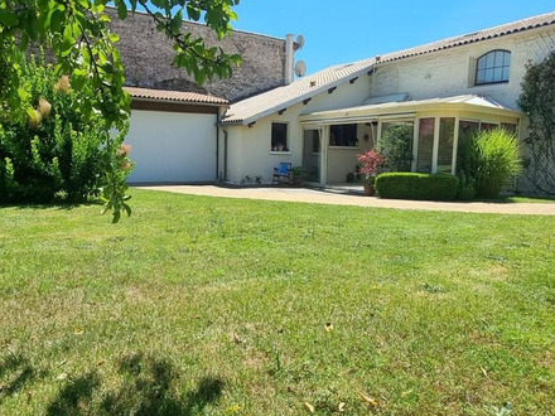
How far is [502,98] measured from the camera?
15187mm

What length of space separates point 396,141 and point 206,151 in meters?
7.98

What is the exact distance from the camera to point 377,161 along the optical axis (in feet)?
46.6

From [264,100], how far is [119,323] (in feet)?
57.9

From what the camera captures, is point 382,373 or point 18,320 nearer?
point 382,373

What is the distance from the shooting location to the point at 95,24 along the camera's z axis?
244 cm

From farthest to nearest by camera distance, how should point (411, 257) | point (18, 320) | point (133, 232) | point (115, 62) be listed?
point (133, 232), point (411, 257), point (18, 320), point (115, 62)

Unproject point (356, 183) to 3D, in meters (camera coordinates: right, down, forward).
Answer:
(3.21, -1.03, 18.16)

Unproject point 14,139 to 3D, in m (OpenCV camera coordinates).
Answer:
(-5.52, -1.44, 8.85)

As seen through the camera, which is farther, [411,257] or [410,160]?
[410,160]

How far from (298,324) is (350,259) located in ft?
6.68

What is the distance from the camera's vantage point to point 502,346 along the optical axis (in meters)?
2.90

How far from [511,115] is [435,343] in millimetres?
13510

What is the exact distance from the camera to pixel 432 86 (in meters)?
17.2

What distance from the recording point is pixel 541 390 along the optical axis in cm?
242

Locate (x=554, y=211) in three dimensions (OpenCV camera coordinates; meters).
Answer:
(6.19, 0.06, 10.13)

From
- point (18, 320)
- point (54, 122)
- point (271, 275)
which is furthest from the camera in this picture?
point (54, 122)

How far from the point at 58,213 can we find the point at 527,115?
14.1 metres

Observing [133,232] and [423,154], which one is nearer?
[133,232]

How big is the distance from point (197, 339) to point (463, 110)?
41.4ft

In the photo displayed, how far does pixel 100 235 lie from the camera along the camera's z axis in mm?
6040

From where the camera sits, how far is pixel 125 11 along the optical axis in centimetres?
190

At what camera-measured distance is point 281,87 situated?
23.0 m
